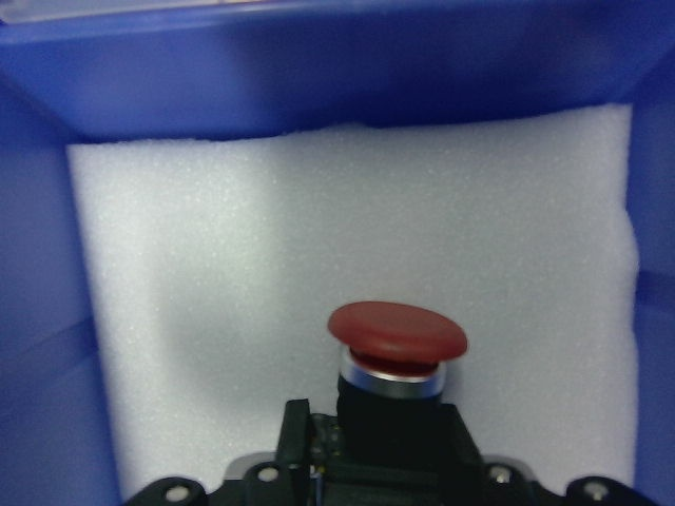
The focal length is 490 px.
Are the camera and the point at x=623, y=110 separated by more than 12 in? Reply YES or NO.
NO
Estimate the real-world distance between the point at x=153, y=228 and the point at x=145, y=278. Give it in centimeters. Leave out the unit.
1.6
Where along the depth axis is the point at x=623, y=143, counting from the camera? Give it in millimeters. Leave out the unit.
148
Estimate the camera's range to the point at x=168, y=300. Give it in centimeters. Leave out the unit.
15.2
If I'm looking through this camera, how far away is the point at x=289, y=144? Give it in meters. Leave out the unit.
0.148
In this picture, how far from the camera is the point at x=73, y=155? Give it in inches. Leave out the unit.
5.7
